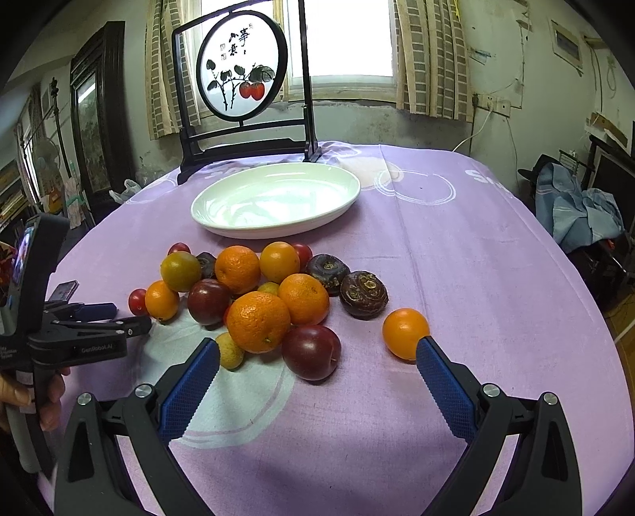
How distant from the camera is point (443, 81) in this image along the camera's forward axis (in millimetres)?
646

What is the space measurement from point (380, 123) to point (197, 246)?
40.77 inches

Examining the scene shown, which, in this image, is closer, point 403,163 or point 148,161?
point 403,163

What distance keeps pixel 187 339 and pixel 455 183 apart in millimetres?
489

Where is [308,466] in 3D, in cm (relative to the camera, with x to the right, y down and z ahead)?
(-0.6, 11.9, 11.4)

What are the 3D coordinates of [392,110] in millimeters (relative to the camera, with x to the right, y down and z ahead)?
(338, -735, 909)

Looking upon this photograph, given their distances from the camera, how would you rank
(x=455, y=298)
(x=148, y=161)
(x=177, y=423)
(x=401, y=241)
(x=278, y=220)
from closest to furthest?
(x=177, y=423)
(x=455, y=298)
(x=401, y=241)
(x=278, y=220)
(x=148, y=161)

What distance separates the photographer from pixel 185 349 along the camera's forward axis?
182mm

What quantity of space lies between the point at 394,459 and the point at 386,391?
5.0 centimetres

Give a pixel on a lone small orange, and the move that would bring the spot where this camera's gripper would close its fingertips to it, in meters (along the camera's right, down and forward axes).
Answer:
[405,332], offset (0.058, 0.006, 0.028)

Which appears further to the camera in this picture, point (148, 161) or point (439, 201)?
point (148, 161)

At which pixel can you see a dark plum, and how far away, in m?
(312, 351), 0.146 m

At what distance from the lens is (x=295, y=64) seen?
0.86 meters

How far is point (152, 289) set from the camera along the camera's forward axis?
196 millimetres

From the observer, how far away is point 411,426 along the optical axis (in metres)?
0.13

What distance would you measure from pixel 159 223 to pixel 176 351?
0.938 feet

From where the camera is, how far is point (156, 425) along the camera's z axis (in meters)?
0.05

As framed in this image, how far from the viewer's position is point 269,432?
0.13m

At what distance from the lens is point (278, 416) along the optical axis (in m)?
0.14
